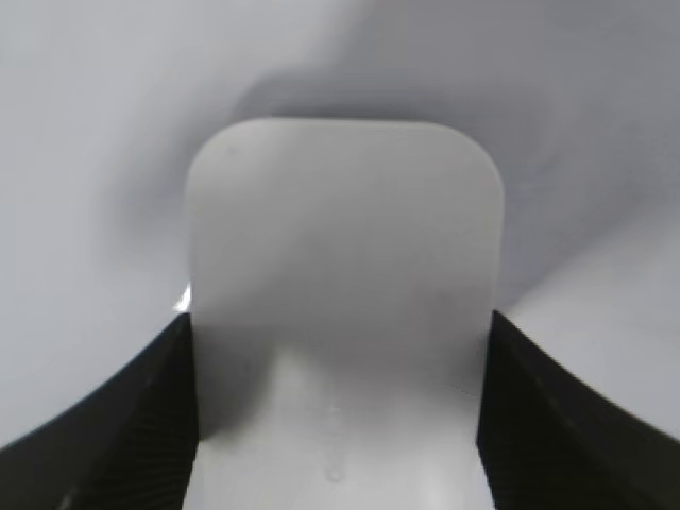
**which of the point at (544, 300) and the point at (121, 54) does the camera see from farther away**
point at (544, 300)

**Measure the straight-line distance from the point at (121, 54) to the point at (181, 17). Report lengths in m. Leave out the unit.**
0.018

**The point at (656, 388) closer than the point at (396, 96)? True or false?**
False.

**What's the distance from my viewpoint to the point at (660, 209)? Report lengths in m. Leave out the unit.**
0.141

